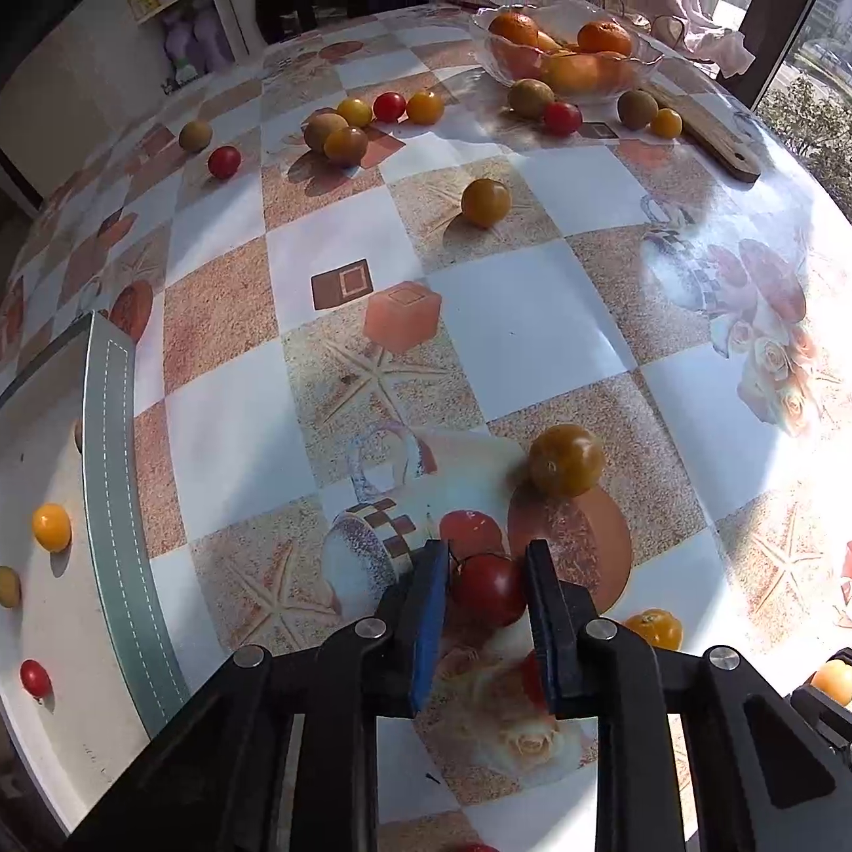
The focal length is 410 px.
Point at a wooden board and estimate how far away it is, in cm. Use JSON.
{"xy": [706, 134], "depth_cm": 17.6}
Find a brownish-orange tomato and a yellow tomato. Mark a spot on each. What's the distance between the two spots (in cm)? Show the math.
Brownish-orange tomato: at (564, 460), depth ~ 11.7 cm
Yellow tomato: at (655, 627), depth ~ 11.1 cm
Difference in the image plane ~ 6.1 cm
Depth difference = 11.7 - 11.1 = 0.6 cm
Distance = sqrt(difference in the image plane**2 + depth difference**2) = sqrt(6.1**2 + 0.6**2) = 6.1 cm
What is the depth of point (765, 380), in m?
0.147
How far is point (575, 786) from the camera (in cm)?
11.0
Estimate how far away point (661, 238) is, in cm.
16.1
